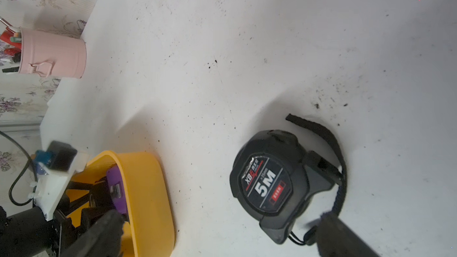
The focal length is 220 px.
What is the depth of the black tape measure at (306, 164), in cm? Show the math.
Physical span ≈ 8.6 cm
Edges: (255, 218), (334, 136)
Apparent span = √((334 − 255)² + (218 − 136)²) = 114 px
Distance from the camera = focal length × physical span ÷ apparent span = 220 × 8.6 ÷ 114 = 16.6 cm
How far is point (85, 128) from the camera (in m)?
0.508
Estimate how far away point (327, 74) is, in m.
0.182
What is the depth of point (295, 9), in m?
0.200
